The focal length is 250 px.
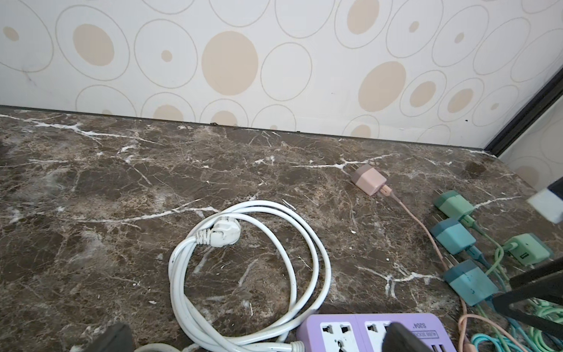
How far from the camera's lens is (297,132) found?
22.24 inches

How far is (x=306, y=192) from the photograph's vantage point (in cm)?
42.8

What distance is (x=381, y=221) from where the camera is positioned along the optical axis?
0.428 m

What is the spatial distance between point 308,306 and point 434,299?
18.0 cm

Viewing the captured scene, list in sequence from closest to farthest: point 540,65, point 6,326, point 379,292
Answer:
point 6,326 → point 379,292 → point 540,65

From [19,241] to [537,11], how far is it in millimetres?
914

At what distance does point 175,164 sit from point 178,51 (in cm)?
19.1

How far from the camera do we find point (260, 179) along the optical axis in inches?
16.46

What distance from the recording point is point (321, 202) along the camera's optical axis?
420mm

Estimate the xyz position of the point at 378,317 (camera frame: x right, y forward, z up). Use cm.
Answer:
(10.1, 27.1, -14.1)

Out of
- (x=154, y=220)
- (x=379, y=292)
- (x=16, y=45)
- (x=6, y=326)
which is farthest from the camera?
(x=16, y=45)

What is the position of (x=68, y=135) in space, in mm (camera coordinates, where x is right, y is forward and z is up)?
(-336, 368, 60)

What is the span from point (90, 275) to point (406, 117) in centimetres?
69.3

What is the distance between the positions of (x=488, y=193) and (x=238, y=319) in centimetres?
59.0

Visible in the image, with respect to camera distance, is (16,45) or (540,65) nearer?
(16,45)

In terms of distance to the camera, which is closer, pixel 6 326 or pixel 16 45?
pixel 6 326

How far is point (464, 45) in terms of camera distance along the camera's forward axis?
1.896 feet

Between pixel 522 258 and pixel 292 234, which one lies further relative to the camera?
pixel 522 258

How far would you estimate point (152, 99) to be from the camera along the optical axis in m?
0.468

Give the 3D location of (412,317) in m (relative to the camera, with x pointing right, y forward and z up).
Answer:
(0.140, 0.282, -0.144)

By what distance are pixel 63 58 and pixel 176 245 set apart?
0.358 metres

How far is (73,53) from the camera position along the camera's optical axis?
1.279 ft

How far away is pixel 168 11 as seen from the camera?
397 millimetres
